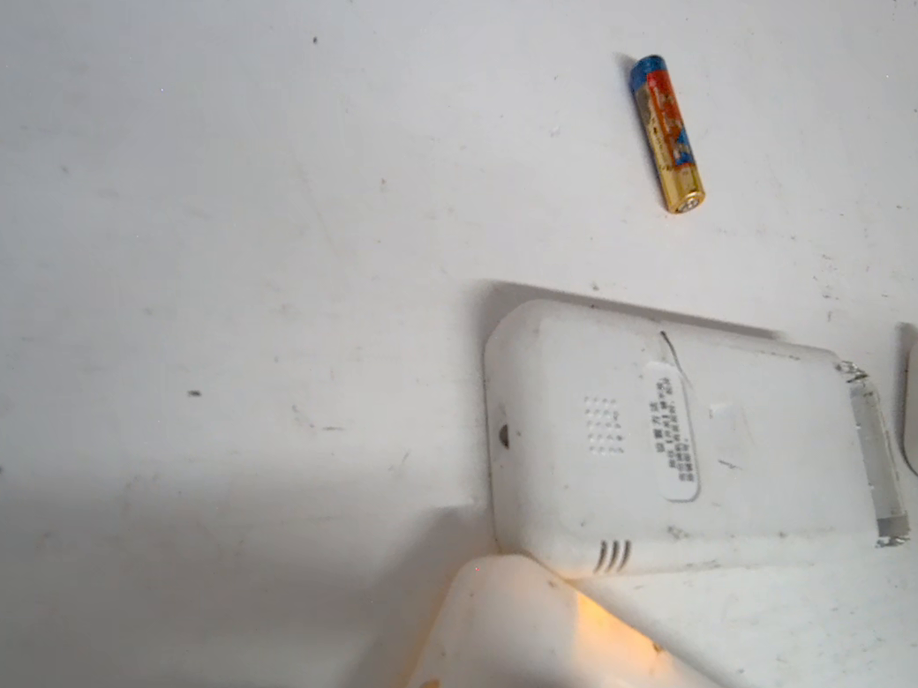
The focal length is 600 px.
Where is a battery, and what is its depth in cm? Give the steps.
Pixel: (654, 91)
Opposite edges: (643, 58), (689, 209)
Size in the image = √((689 − 643)² + (209 − 58)²) = 158 px
Real size ≈ 4.3 cm
Distance = focal length × real size ÷ size in the image = 600 × 4.3 ÷ 158 = 16.3 cm
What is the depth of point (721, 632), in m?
0.143
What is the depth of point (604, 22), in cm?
17.6
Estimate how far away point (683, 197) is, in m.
0.165
